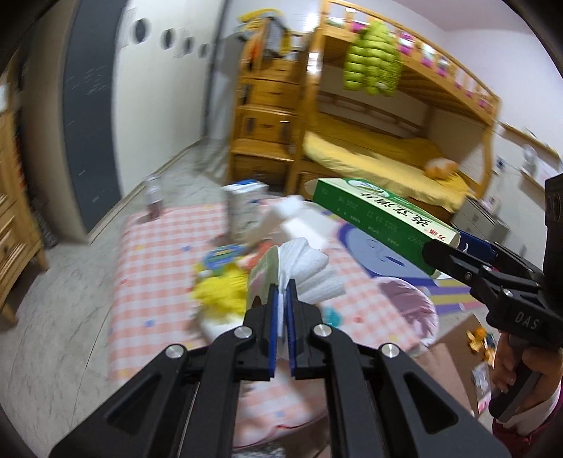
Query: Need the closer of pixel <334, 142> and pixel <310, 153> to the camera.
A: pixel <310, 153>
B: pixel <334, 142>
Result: A
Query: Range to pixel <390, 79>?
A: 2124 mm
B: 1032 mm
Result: B
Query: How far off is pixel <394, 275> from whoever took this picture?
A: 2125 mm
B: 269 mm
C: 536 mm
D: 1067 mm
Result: D
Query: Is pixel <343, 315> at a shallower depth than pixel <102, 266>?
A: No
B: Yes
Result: B
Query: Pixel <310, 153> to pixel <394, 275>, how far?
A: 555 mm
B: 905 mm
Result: B
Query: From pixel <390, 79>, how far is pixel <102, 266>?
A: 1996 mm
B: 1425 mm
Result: A
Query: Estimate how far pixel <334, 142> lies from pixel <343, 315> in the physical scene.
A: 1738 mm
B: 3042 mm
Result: A
